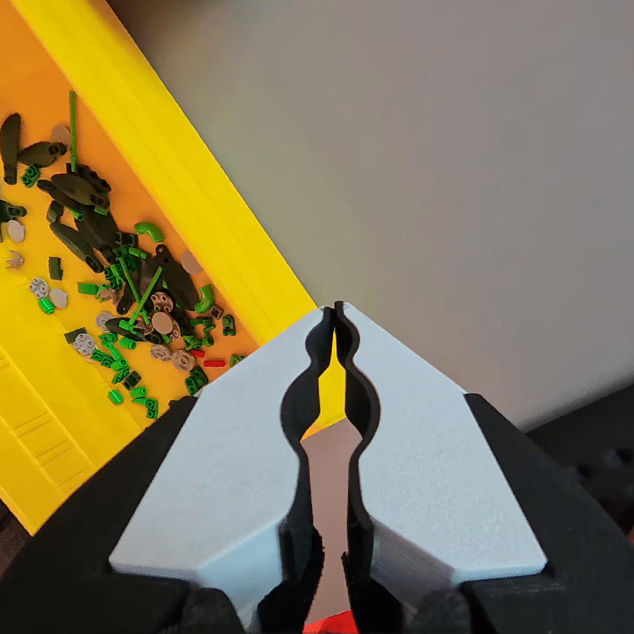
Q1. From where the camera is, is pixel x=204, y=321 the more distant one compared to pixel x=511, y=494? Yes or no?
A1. yes

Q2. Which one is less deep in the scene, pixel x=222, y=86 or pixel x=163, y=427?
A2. Of pixel x=222, y=86 and pixel x=163, y=427, the lower depth value goes to pixel x=163, y=427.

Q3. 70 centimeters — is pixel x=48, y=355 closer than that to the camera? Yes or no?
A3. yes

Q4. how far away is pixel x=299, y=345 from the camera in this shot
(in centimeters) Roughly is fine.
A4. The camera depth at pixel x=299, y=345 is 11 centimeters.

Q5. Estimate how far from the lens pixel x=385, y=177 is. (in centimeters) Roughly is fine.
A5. Pixel x=385, y=177 sits 26 centimeters from the camera.

